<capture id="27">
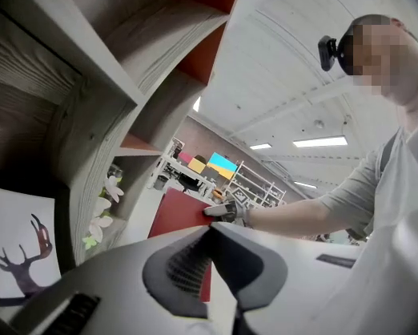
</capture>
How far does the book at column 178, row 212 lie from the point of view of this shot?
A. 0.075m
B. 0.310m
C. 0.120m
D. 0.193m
B
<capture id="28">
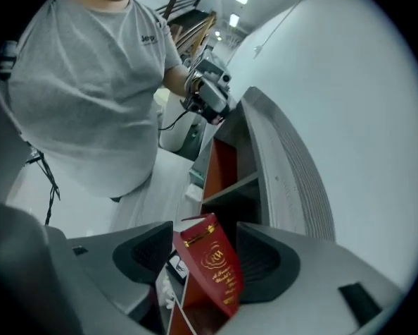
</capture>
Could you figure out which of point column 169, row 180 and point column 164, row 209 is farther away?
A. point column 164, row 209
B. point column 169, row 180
B
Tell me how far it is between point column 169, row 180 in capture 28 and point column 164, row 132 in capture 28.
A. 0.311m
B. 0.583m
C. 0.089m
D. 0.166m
B
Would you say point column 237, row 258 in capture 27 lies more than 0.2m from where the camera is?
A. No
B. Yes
A
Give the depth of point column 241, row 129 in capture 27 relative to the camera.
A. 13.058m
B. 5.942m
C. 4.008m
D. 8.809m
C
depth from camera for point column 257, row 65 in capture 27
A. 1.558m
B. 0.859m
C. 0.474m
A
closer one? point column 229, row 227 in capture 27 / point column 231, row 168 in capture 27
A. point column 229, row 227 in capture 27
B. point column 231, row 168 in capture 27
A
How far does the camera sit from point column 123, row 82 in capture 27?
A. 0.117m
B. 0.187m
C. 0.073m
C
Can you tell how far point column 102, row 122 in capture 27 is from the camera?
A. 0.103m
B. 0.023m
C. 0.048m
A
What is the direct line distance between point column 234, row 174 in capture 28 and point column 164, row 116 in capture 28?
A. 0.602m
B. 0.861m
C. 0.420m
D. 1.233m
B
